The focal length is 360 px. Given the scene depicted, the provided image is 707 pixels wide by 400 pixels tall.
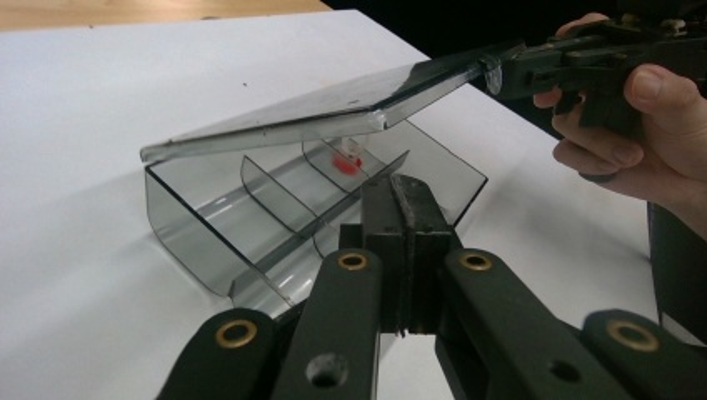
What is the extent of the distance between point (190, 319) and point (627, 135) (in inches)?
11.53

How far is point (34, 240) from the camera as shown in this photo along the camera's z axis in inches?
6.41

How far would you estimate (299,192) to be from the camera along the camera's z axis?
24.7 centimetres

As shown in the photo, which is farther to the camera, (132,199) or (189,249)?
(132,199)

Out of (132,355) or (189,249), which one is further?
(189,249)

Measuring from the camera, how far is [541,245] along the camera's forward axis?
0.31 m

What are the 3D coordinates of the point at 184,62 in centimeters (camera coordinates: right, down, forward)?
(-14.3, -11.6, 30.4)

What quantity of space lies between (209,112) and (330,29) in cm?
27.1

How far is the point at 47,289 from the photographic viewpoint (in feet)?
0.50

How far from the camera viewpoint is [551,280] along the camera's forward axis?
0.28 m

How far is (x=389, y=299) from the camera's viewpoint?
0.07 metres

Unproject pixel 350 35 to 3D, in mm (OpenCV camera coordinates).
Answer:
(-3, -221, 484)

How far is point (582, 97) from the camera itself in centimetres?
24.3

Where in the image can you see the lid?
(334, 104)

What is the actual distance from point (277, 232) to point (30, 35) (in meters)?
0.23

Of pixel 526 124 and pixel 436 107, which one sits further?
pixel 526 124

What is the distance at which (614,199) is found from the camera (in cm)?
42.9

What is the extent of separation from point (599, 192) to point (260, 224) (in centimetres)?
40.9
